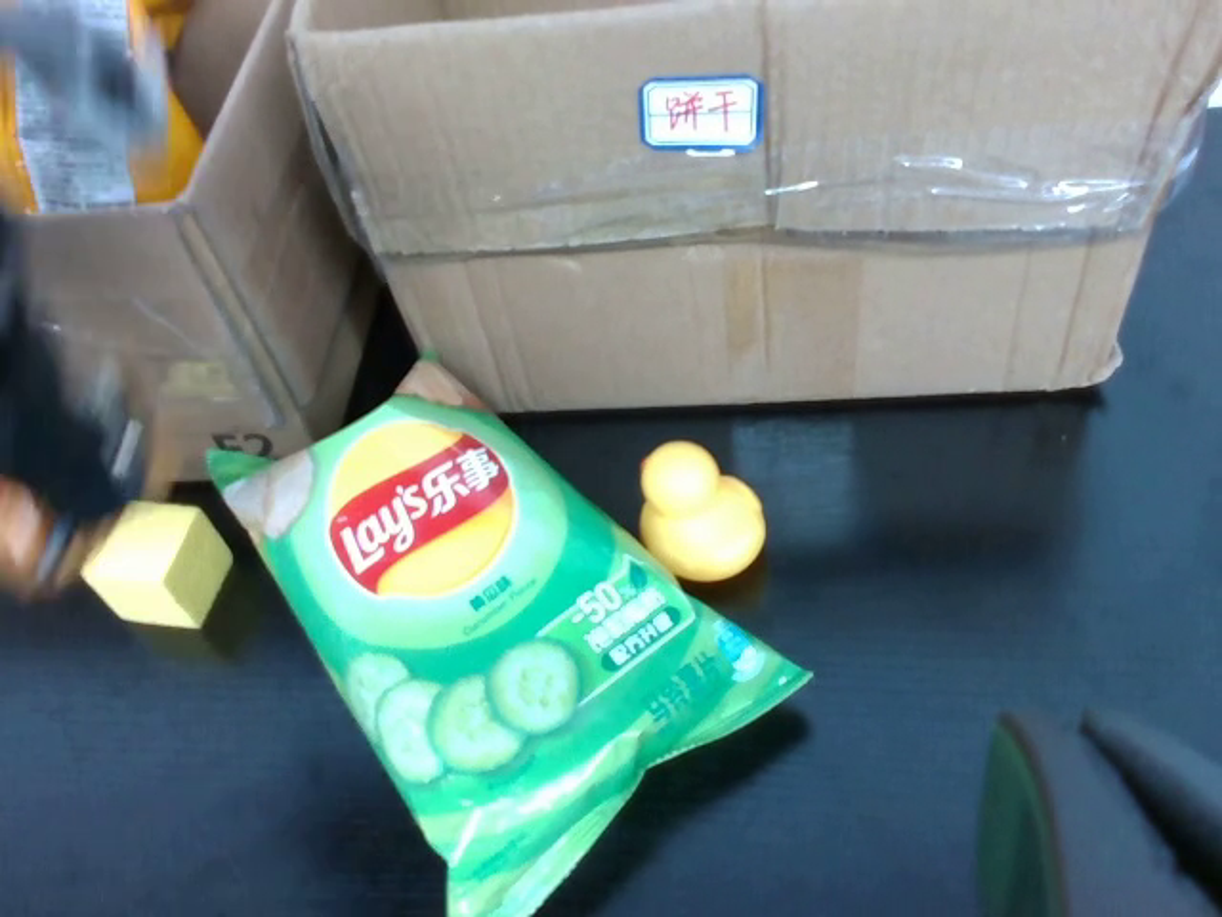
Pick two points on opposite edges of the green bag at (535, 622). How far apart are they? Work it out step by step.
Real size: about 17.1 cm
Edge pixels: (404, 380), (629, 793)
Size in pixels = sqrt((629 - 404)^2 + (793 - 380)^2) = 470 px
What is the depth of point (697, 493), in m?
0.43
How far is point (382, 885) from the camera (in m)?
0.39
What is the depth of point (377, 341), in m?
0.54
